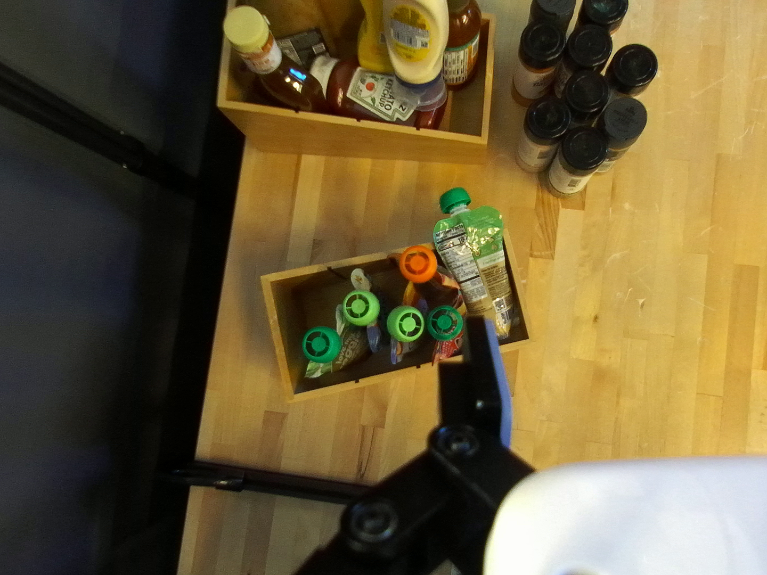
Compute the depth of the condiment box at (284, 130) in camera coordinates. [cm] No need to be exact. 60
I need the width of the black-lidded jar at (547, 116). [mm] 39
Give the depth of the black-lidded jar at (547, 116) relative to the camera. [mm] 547
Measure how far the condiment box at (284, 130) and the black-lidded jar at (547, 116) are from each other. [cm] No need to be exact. 27
